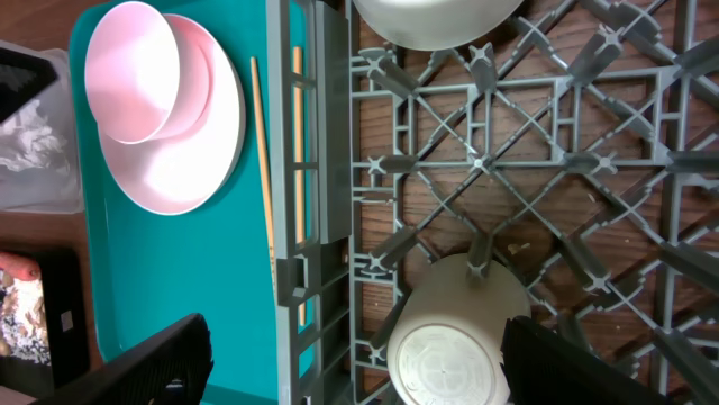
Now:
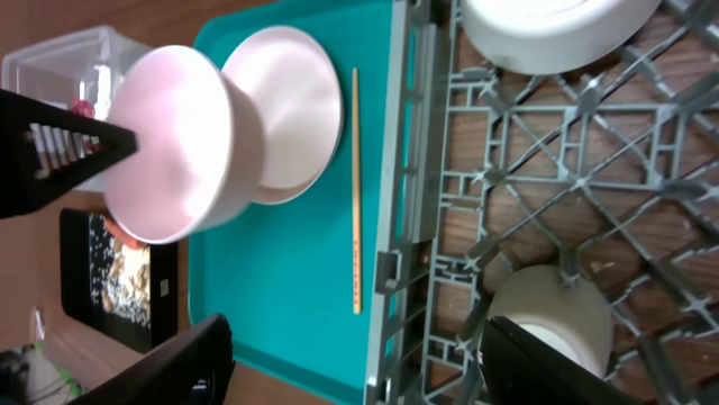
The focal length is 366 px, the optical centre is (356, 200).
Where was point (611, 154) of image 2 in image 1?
[515, 132]
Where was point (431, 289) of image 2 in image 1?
[353, 290]
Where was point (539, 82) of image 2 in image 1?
[442, 61]
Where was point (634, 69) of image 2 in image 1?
[528, 41]
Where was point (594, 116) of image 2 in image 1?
[496, 93]
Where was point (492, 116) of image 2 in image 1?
[397, 100]
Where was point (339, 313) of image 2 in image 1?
[263, 326]
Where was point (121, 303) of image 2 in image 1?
[21, 343]
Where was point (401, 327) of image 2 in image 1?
[318, 338]
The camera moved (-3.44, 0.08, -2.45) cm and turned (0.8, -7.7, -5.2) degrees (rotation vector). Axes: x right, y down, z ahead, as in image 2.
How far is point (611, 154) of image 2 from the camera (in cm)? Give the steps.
Same point in image 1: (515, 132)
Lens distortion: small
Without the rotation = (515, 132) rotated by (-0.8, 7.7, 5.2) degrees = (583, 151)
Shift in x = 583 - 611 = -28 px
Pixels from centre = 583 - 356 = 227 px
Depth = (focal length × move right - pixels from centre × move ahead) / shift = (366 × (-3.44) - 227 × (-2.45)) / (-28) = (-1259.04 - (-556.15)) / (-28) = -702.89 / (-28) = 25.1 cm
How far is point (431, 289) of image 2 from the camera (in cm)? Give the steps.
Same point in image 1: (353, 290)
Lens distortion: small
Without the rotation = (353, 290) rotated by (-0.8, 7.7, 5.2) degrees = (394, 298)
Shift in x = 394 - 431 = -37 px
Pixels from centre = 394 - 356 = 38 px
Depth = (focal length × move right - pixels from centre × move ahead) / shift = (366 × (-3.44) - 38 × (-2.45)) / (-37) = (-1259.04 - (-93.1)) / (-37) = -1165.94 / (-37) = 31.5 cm
